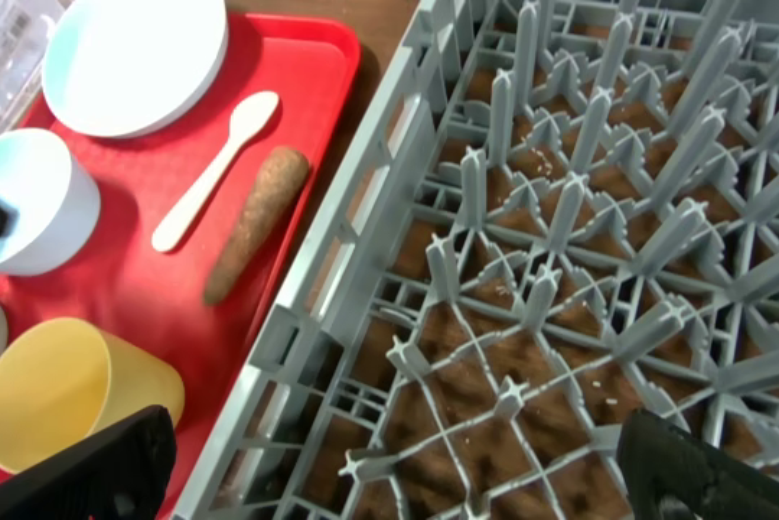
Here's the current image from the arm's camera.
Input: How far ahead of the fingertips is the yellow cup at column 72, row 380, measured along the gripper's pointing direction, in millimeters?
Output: Something like 158 mm.
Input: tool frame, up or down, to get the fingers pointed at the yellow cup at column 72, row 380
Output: You'd move down.
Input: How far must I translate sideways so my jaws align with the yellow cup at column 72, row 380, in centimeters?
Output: 20.2 cm left, roughly.
